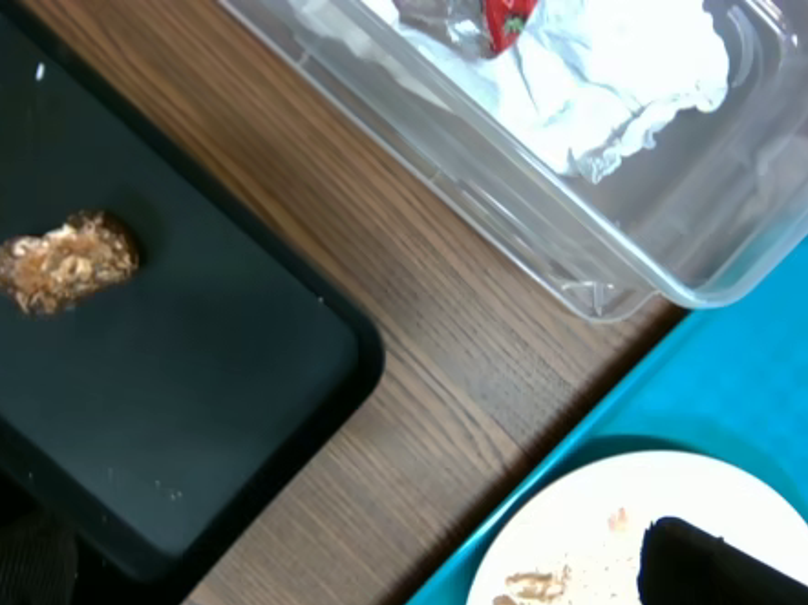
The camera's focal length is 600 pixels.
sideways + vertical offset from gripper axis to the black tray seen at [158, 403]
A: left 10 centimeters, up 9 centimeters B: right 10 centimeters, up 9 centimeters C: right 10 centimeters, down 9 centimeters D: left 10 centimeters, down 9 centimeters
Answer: D
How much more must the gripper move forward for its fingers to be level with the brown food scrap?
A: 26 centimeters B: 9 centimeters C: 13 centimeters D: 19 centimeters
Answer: D
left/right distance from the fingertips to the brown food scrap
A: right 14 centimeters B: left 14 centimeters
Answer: B
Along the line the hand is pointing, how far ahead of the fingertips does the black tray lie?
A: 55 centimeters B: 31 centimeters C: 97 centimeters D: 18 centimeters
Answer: D
